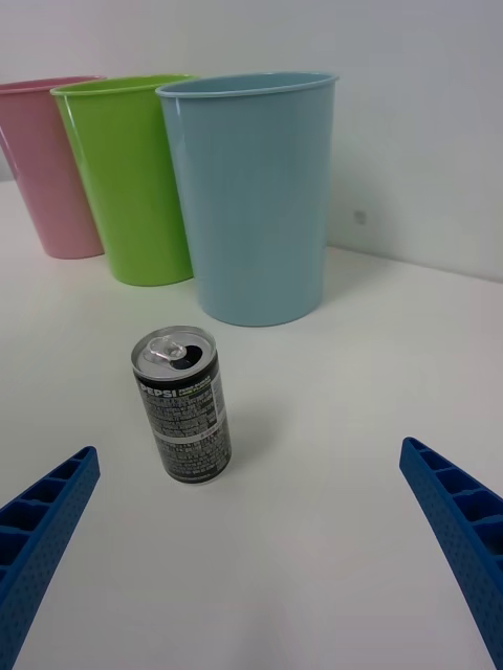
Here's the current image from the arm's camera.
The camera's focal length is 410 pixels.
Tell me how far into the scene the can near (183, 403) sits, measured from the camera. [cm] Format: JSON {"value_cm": 24.3}
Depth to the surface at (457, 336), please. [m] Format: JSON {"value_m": 0.406}
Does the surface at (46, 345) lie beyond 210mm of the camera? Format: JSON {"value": true}
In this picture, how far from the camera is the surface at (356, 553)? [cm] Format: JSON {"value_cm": 24.5}
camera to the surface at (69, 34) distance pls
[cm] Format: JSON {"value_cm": 65.5}
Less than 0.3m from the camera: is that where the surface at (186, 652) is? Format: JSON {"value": true}
